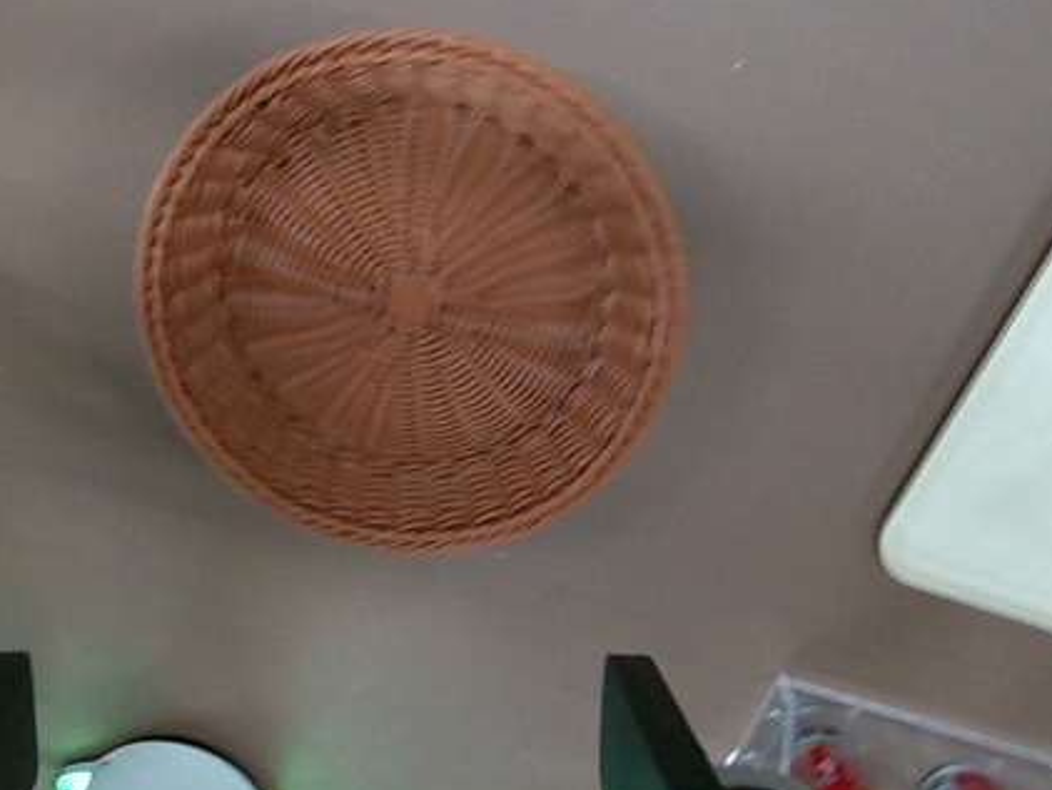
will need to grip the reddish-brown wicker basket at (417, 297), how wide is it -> 11.4 inches
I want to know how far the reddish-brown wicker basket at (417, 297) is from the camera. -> 21.9 inches
